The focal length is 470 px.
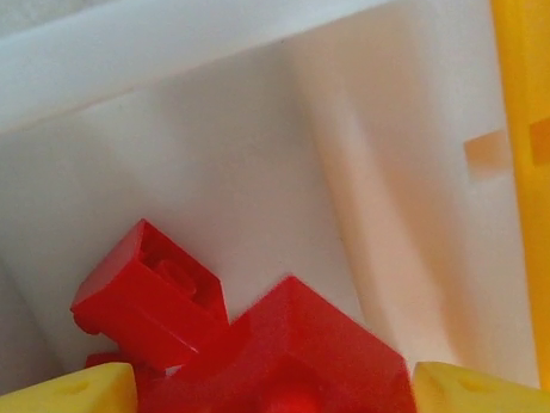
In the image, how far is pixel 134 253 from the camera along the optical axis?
0.12 meters

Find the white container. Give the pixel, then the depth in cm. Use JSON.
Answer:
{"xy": [193, 30], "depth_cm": 6.1}

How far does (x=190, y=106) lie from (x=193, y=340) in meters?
0.06

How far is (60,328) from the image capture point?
14.1 cm

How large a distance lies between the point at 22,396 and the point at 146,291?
0.141 feet

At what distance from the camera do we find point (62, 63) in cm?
6.0

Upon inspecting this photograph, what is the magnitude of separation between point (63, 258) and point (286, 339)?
85mm

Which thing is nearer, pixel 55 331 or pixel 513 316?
pixel 513 316

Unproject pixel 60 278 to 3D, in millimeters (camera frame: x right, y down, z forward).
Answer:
(-64, 21, 137)

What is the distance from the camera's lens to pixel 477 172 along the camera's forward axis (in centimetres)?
7.2

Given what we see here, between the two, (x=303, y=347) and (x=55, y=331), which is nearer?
(x=303, y=347)

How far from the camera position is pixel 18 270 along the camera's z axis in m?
0.13

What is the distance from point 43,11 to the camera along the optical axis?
11.9 cm

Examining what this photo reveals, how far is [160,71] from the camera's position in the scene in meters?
0.06

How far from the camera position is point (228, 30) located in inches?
2.41

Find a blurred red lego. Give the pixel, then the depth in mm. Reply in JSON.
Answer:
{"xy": [301, 400], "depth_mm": 76}

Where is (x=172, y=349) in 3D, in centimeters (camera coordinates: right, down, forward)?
(-2.6, 3.7, 12.0)

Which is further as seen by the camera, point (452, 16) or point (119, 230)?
point (119, 230)

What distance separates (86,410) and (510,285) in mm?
71
